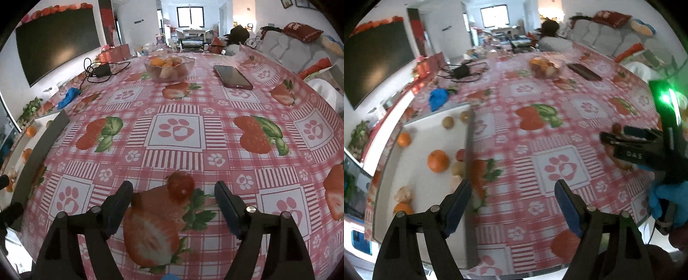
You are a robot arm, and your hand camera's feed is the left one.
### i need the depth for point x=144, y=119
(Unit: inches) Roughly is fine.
The depth is 8 inches.

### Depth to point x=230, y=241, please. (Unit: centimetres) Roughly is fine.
Estimated at 9 centimetres.

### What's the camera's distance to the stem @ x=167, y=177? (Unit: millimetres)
About 133 millimetres from the camera.

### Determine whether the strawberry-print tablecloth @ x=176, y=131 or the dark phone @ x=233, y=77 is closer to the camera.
The strawberry-print tablecloth, by the look of it.

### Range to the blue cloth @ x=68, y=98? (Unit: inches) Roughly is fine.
The depth is 13 inches.

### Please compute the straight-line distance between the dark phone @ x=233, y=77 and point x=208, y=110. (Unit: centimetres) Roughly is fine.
It comes to 17 centimetres.

